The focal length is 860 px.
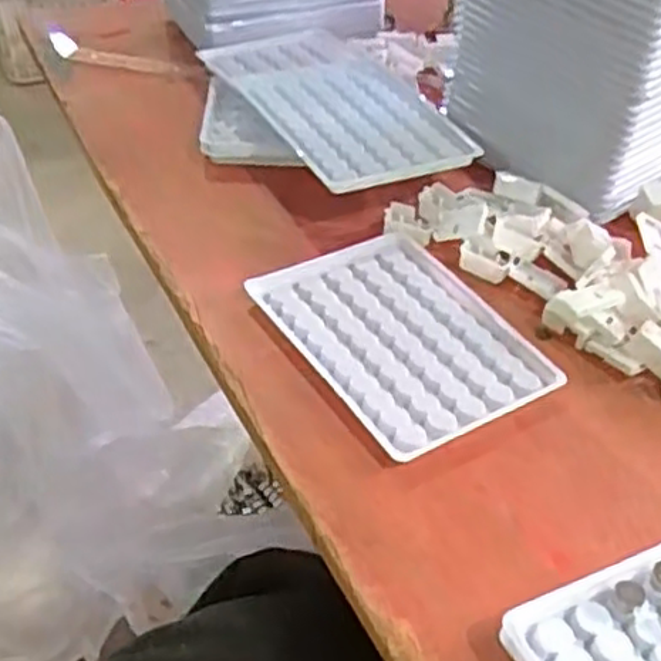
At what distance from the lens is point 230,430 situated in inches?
33.49

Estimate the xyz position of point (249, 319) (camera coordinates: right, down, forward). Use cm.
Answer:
(-3.7, -0.4, 41.2)

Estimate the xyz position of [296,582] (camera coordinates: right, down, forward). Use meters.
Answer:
(-0.015, 0.112, 0.375)

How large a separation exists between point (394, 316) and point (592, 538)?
142 mm

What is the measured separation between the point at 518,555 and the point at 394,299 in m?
0.149

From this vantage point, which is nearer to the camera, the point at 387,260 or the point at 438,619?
the point at 438,619

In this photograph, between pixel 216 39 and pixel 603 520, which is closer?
pixel 603 520

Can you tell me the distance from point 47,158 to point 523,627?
4.450 ft

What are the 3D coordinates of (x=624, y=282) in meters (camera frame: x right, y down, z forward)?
(0.141, -0.023, 0.405)

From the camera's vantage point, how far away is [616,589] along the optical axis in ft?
0.930

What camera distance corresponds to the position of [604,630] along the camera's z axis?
273 millimetres

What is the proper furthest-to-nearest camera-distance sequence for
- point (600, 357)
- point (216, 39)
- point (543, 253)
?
point (216, 39) > point (543, 253) > point (600, 357)

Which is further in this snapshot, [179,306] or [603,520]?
[179,306]

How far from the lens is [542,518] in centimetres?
32.5

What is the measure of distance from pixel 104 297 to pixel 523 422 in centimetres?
46.9

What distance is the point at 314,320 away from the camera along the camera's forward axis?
0.404m

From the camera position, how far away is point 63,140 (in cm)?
143.3

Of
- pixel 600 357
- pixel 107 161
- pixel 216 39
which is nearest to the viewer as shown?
pixel 600 357

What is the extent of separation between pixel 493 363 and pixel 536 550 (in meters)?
0.098

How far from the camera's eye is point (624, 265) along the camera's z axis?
16.52 inches

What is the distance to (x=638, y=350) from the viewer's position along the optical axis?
38.5 centimetres

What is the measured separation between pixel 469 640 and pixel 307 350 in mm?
154

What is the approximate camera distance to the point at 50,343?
0.737m
